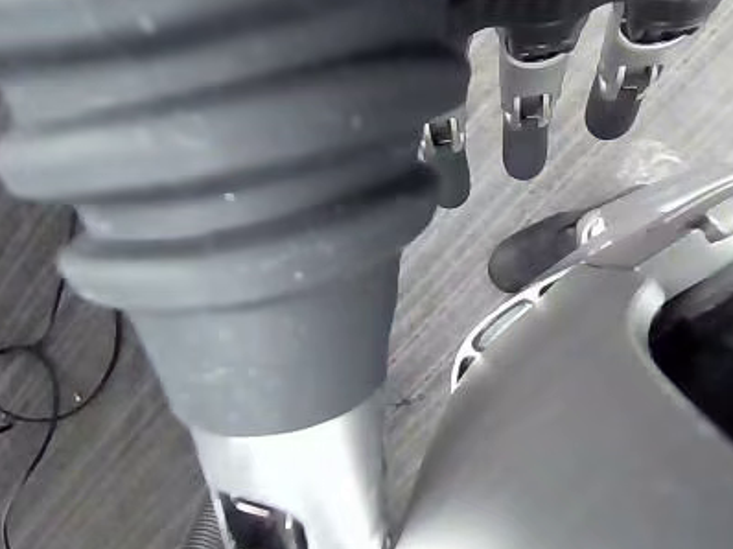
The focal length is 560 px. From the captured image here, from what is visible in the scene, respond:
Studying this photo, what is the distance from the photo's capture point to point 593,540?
0.209ft

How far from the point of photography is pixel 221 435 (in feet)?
0.21

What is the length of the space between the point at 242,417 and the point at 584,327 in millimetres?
72

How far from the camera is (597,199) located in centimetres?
59.1

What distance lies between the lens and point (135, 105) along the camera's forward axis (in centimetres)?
4.6

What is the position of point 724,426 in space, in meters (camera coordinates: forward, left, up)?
(0.094, -0.063, -0.027)

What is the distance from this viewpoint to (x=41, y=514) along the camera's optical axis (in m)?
0.77

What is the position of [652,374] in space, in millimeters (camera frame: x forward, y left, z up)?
(84, -44, -16)

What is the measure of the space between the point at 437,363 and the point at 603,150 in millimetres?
291

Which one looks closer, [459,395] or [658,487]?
[658,487]

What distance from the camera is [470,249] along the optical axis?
2.039ft

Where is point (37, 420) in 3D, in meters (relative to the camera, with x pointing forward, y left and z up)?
(0.766, 0.453, -0.203)

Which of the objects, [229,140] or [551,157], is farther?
[551,157]

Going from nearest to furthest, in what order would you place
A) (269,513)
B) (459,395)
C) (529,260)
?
(269,513), (459,395), (529,260)

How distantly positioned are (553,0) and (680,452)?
3.12 inches

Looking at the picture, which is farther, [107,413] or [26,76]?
[107,413]

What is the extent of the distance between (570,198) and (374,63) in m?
0.59

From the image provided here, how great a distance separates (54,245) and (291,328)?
0.80m

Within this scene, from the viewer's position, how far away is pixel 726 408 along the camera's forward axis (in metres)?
0.10

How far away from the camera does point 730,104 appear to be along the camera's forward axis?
56.2 centimetres

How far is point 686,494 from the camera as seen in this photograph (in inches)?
2.45

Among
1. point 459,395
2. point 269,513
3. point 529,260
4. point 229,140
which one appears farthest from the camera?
point 529,260
